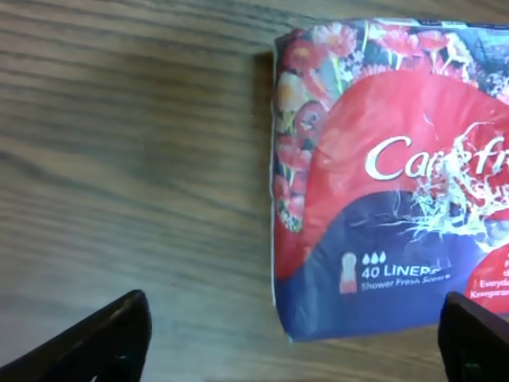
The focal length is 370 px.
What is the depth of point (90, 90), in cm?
16.3
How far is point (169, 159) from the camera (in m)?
0.175
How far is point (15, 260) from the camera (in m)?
0.172
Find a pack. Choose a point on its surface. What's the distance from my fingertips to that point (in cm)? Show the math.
Where the fingertips would meet: at (292, 312), depth ≈ 9.5 cm
Pack: at (430, 179), depth ≈ 12.2 cm
Ahead = object depth − fingertip depth = 12.2 − 9.5 = 2.7 cm
Right of the fingertips ≈ 4.6 cm
Down from the fingertips ≈ -3.4 cm
Distance = √(ahead² + right² + down²) = √(2.7² + 4.6² + (-3.4)²) = 6.3 cm
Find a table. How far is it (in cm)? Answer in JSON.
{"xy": [70, 110], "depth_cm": 16.3}
